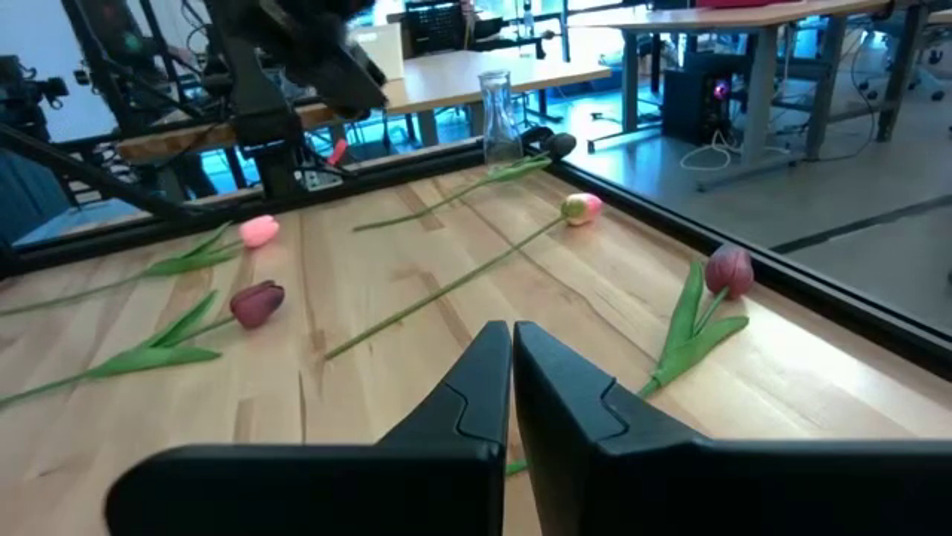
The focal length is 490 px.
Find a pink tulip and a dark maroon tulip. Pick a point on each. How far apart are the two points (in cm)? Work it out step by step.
Pink tulip: pixel (259, 230), depth ≈ 58.8 cm
Dark maroon tulip: pixel (256, 302), depth ≈ 42.2 cm
Offset across the image ≈ 10.3 cm
Depth offset = 58.8 - 42.2 = 16.6 cm
Straight-line distance = √(offset across the image² + depth offset²) = √(10.3² + 16.6²) = 19.5 cm
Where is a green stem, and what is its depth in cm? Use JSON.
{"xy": [467, 277], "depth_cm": 45.8}
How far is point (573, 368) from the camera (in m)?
0.081
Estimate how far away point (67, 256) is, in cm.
64.1
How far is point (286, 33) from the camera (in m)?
0.378
